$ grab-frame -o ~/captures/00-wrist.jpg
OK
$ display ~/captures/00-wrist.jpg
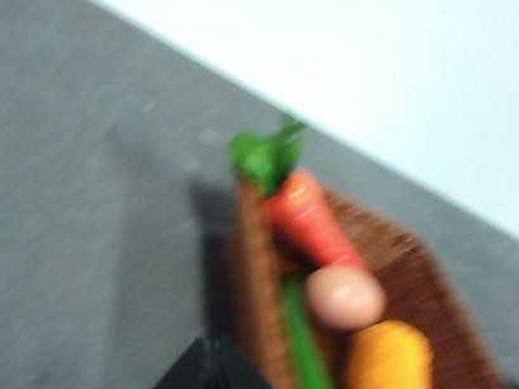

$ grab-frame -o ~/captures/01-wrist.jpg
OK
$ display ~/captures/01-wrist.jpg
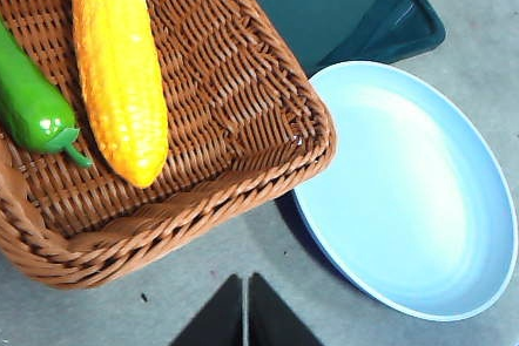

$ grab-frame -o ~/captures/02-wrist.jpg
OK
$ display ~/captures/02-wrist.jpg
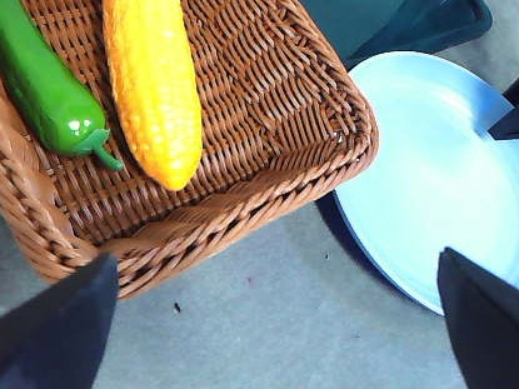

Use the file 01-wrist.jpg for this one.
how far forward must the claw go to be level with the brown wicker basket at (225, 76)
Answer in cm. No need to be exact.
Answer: ~24 centimeters
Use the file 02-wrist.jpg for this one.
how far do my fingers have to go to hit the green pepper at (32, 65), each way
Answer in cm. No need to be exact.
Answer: Left by 12 centimeters, up by 0 centimeters and forward by 17 centimeters
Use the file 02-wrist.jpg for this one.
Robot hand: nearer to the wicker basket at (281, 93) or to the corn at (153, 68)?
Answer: The corn
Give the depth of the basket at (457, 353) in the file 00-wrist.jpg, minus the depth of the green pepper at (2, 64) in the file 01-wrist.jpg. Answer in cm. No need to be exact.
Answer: 14 centimeters
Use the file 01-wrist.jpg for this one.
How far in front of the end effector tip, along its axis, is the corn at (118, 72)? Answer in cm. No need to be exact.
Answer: ~18 centimeters
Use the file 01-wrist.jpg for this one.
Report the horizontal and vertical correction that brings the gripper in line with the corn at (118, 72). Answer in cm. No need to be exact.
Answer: Left by 7 centimeters and up by 2 centimeters
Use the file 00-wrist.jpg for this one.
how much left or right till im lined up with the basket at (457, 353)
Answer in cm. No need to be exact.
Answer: Right by 17 centimeters
